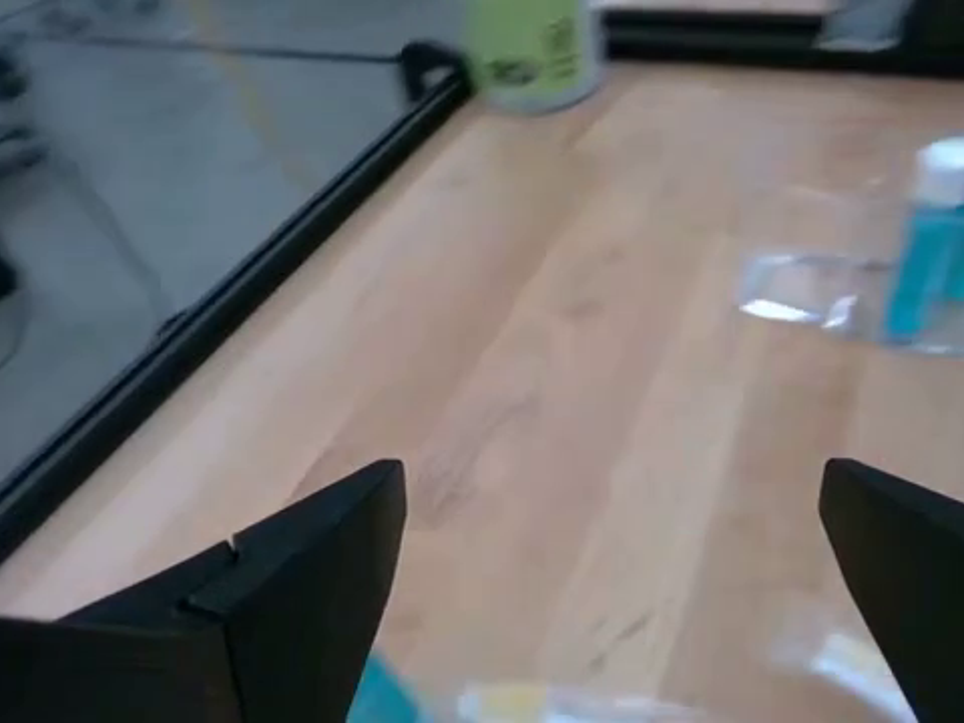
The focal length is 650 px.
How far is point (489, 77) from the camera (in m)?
0.523
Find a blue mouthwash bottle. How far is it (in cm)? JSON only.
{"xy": [950, 159], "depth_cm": 26.4}
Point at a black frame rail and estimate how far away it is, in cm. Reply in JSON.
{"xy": [677, 37], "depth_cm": 55.9}
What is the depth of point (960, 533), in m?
0.076
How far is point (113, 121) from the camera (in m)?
2.784
